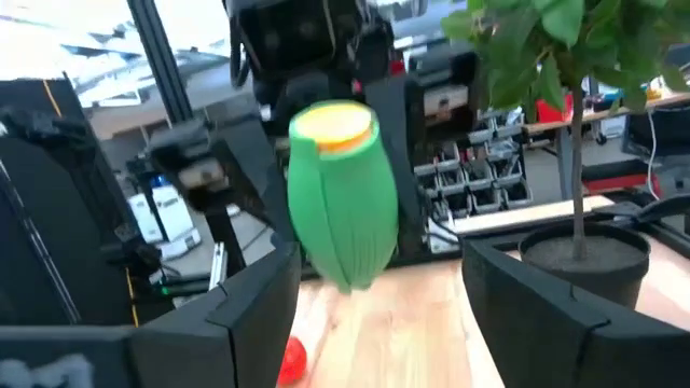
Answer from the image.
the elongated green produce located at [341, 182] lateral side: left
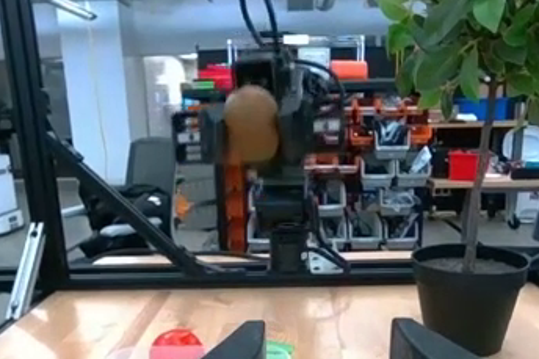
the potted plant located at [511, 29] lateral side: right
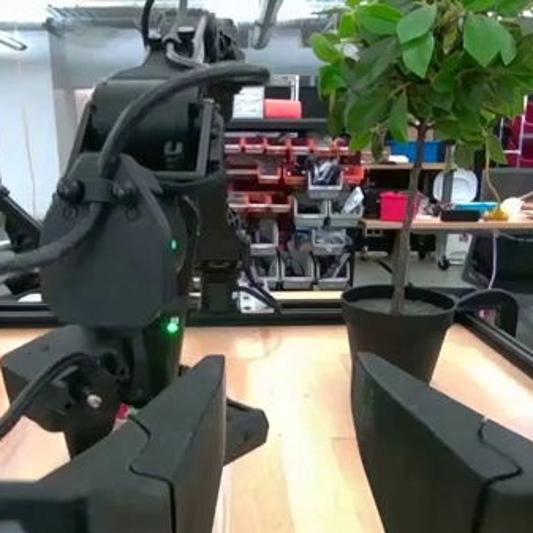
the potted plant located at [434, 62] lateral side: right
